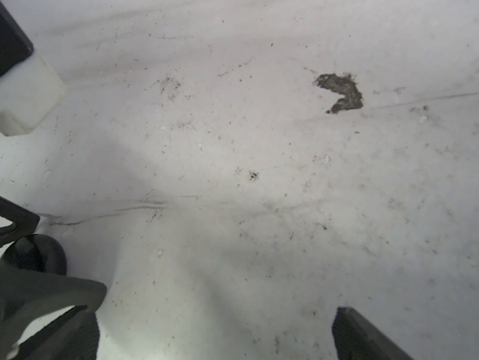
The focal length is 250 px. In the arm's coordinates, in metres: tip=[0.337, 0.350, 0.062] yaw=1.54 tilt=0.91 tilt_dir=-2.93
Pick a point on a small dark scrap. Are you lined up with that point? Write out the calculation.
Small dark scrap: pixel (340, 83)
Going straight down, the gripper lands at: (238, 316)
Gap right in the picture ~ 0.071 m
Gap up in the picture ~ 0.123 m
Picture right, in the arm's axes = (cos(yaw), sin(yaw)) = (cos(1.54), sin(1.54)) = (0.031, 1.000)
Picture up, in the arm's axes = (-sin(yaw), cos(yaw)) = (-1.000, 0.031)
Move = gap right * picture right + gap up * picture up = 0.071 * (0.031, 1.000) + 0.123 * (-1.000, 0.031) = (-0.121, 0.075) m
New position = tip + move = (0.337, 0.350) + (-0.121, 0.075) = (0.216, 0.425) m
Length of the move = sqrt((-0.121)**2 + 0.075**2) = 0.142 m
Lined up (within 0.02 m)? 0.142 >= 0.02, so no
